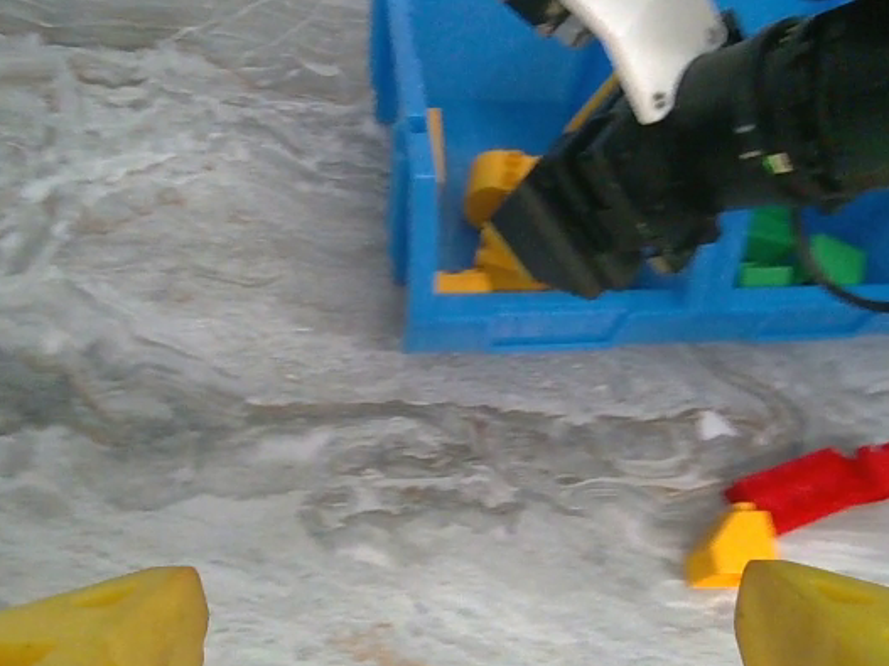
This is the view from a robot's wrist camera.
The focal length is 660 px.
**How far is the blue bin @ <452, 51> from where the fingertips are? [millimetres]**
410

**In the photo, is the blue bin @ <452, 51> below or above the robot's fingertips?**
above

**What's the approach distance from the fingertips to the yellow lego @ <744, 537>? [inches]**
6.7

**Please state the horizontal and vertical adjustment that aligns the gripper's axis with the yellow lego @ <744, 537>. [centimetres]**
right: 12.8, down: 13.6

